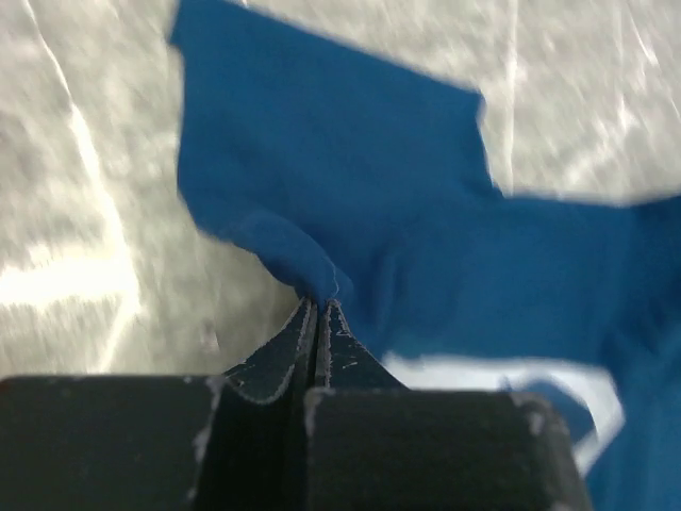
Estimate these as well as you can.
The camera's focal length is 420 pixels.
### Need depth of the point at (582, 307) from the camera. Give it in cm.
30.5 centimeters

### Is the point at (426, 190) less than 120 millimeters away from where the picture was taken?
no

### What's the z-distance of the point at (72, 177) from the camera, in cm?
19.0 centimeters

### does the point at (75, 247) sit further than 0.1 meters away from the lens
yes

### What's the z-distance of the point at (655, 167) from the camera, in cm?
35.1 centimeters

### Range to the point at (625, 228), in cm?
32.5 centimeters

